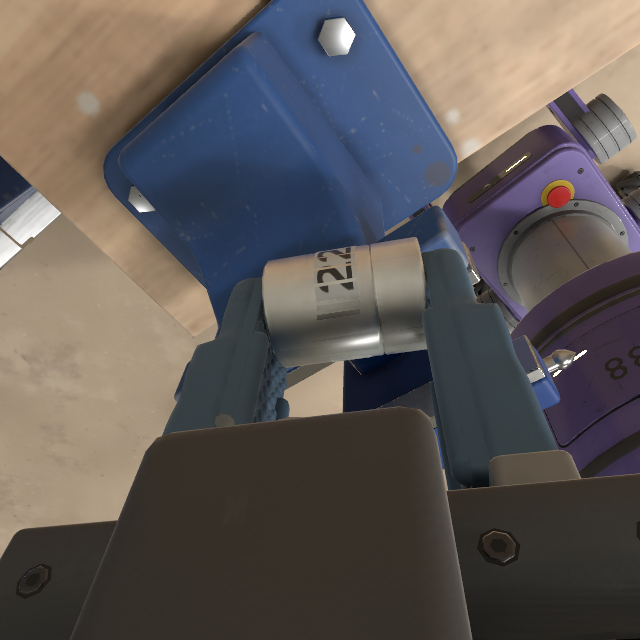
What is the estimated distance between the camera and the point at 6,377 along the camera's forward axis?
63.22 inches

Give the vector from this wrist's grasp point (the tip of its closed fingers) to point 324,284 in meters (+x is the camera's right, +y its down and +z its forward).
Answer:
(-0.008, -0.005, -0.020)

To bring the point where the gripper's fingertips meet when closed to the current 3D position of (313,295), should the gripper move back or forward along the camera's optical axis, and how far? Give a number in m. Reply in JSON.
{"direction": "back", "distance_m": 0.020}

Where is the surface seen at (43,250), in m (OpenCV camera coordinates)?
(-0.694, -0.175, 1.357)

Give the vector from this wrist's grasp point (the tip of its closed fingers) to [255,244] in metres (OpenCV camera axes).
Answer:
(-0.038, -0.029, 0.084)

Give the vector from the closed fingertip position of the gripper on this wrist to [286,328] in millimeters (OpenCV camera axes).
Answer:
(-18, 7, -19)

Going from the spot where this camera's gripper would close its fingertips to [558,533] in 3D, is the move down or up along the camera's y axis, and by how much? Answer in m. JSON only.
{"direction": "down", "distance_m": 0.030}

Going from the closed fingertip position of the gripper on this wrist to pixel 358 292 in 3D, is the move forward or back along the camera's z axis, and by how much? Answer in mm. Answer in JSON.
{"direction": "back", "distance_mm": 22}

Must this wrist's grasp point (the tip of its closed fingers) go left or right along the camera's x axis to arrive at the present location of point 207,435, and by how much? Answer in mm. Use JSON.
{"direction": "left", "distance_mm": 21}

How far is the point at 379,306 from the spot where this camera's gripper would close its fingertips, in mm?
24

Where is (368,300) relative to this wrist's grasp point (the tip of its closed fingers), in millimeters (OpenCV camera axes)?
(3, 0, -23)

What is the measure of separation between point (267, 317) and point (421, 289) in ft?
0.130

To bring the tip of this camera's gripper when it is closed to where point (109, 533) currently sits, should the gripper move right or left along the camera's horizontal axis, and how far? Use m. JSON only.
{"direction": "left", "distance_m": 0.039}

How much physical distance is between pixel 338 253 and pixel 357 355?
28 mm

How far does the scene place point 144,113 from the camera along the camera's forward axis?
29.7cm

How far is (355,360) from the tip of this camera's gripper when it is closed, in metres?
0.152

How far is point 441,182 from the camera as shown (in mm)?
296

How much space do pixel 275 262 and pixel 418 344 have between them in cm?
4.4

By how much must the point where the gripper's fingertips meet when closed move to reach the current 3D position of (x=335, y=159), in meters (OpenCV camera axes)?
(-0.002, -0.069, 0.091)

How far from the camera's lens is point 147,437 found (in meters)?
1.720
